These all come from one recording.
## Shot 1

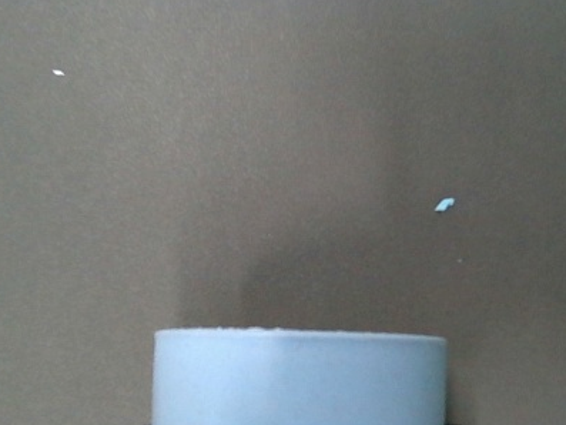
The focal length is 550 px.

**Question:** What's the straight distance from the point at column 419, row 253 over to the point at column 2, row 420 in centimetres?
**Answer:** 15.7

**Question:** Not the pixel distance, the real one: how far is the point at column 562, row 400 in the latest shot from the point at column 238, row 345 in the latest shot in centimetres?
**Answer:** 12.9

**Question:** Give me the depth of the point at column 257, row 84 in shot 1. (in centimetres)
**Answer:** 21.0

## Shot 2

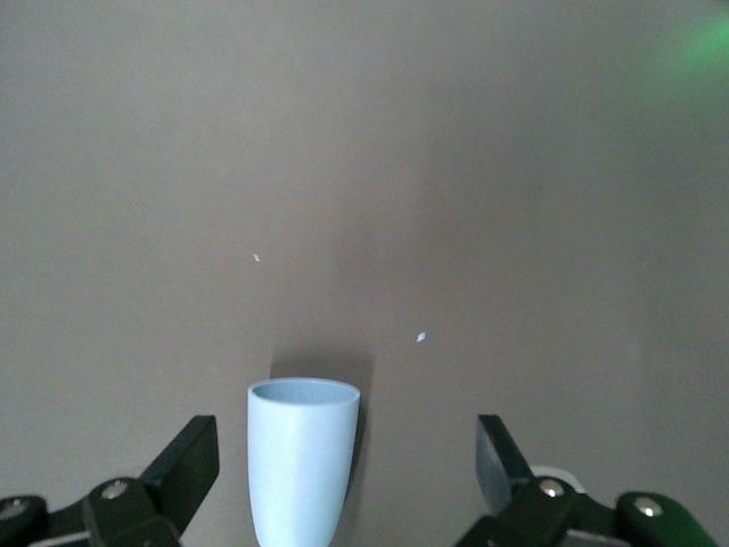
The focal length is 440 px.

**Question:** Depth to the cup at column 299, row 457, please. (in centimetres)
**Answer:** 27.5

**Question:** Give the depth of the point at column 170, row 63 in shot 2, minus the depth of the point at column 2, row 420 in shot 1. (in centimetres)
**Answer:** 17.4

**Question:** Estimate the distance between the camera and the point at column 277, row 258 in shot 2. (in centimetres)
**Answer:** 36.0

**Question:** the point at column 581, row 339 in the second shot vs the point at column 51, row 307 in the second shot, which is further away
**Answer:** point at column 581, row 339 in the second shot

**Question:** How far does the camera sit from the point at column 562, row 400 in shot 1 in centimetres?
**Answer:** 18.1

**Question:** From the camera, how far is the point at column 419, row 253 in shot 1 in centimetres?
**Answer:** 19.4

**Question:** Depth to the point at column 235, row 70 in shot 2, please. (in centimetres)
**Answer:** 37.5

